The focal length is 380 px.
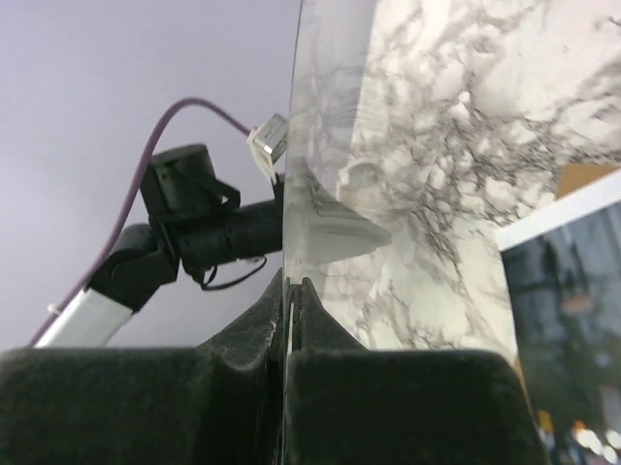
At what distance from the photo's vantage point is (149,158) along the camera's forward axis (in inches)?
13.88

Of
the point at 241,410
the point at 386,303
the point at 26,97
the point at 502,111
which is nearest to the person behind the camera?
the point at 241,410

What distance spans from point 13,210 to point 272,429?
74.6cm

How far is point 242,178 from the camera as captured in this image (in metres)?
0.686

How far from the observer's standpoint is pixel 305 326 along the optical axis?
9.3cm

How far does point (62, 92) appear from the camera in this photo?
58.1 cm

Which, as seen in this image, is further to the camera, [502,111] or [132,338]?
[132,338]

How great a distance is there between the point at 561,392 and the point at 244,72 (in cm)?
60.3

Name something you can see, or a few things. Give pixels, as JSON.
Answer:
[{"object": "clear sheet", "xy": [388, 145]}]

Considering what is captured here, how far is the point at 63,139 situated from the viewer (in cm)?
60.3

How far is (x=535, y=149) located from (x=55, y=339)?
0.462m

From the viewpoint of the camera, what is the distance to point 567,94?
0.250 m

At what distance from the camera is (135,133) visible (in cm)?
62.4

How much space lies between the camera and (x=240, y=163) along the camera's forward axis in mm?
676

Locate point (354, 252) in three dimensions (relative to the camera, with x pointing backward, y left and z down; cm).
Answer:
(-37.0, -4.0, 1.7)

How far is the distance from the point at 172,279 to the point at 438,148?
30.0cm

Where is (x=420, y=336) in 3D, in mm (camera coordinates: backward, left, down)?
(-401, -113, 107)

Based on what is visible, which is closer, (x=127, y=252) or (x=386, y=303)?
(x=127, y=252)
